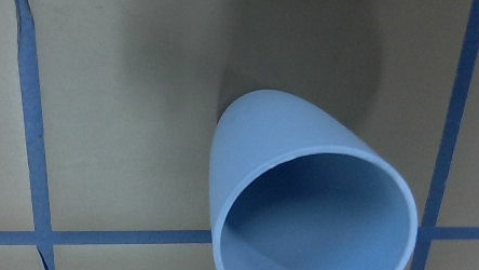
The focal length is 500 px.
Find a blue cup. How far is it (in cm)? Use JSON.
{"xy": [314, 214], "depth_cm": 24.9}
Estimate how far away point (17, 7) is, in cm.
24.2
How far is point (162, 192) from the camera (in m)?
0.285
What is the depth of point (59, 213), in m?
0.287
